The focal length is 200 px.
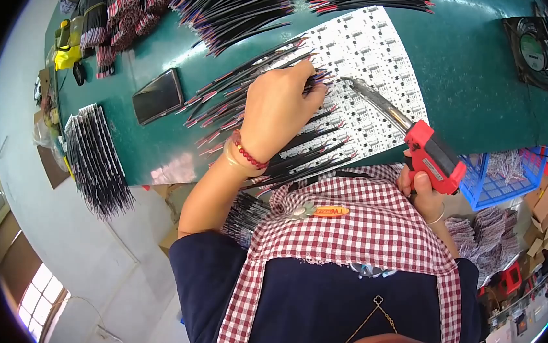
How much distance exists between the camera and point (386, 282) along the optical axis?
6.12 inches

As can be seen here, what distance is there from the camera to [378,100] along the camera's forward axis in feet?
0.623

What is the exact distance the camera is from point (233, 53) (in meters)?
0.259

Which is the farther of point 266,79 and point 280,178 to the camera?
point 280,178

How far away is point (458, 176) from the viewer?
0.137 m

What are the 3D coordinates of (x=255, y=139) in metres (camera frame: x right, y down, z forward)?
(-0.020, -0.034, 0.212)

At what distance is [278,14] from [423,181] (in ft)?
0.940

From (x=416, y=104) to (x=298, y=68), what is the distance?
0.177 metres

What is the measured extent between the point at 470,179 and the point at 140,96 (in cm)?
203.7

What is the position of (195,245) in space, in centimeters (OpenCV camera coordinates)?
(-11.2, 10.5, 25.5)

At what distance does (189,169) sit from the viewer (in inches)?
15.62

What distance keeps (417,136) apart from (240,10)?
10.75 inches

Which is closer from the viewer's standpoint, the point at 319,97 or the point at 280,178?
the point at 319,97

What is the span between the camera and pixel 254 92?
0.693ft

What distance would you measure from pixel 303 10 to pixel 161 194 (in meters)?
0.917

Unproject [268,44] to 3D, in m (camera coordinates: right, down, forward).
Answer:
(-0.010, -0.178, 0.239)

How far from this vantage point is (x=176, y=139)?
1.206 feet

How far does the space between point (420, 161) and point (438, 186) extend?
0.039m

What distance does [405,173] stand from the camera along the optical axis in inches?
9.14

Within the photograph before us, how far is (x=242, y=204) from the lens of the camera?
1.253m
